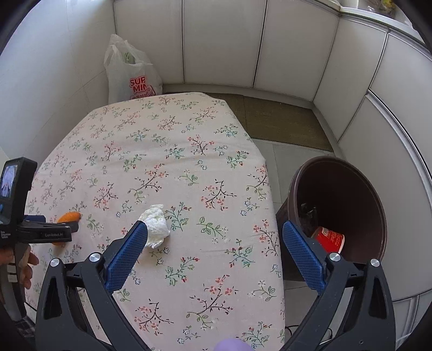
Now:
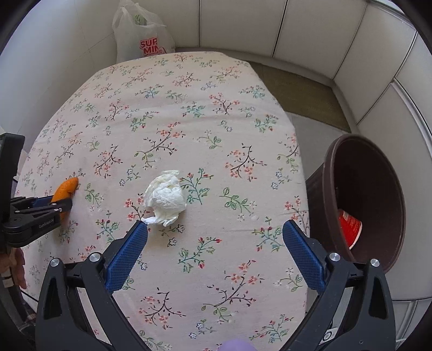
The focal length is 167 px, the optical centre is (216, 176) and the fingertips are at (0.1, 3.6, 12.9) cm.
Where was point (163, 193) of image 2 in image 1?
[151, 223]
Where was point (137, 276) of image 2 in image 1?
[132, 289]
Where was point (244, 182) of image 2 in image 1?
[217, 211]
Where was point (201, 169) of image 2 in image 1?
[181, 203]
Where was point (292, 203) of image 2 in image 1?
[260, 226]
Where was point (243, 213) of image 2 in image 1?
[216, 236]
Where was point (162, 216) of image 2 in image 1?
[151, 241]
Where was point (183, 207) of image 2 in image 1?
[167, 233]
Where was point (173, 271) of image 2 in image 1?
[161, 284]
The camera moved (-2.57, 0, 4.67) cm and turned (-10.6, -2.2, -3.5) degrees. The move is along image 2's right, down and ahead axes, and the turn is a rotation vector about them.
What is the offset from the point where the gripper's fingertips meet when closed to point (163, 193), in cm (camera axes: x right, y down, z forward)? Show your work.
In image 1: (151, 223)
Lens distortion: small
With the camera's turn undone = (151, 223) rotated by (10.6, 2.2, 3.5) degrees = (158, 187)
Parallax in y = 187 - 193 = -6 px, too small to triangulate
Depth ≈ 16.4 cm
Right of the camera ≈ -5.3 cm
Down from the camera ≈ 1.8 cm
Offset = (right, down, depth) - fingertips = (-5.3, 1.8, 16.4) - (0.1, 3.6, 12.9) = (-5.4, -1.8, 3.5) cm
Would closing now pinch that exact spot? no
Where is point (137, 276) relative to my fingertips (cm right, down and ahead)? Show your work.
In image 1: (132, 289)
Lens distortion: too large to triangulate
Depth ≈ 15.1 cm
Right of the camera ≈ -9.1 cm
Down from the camera ≈ 11.6 cm
Offset = (right, down, depth) - fingertips = (-9.1, 11.6, 15.1) - (0.1, 3.6, 12.9) = (-9.2, 8.0, 2.2) cm
Would closing now pinch that exact spot? no
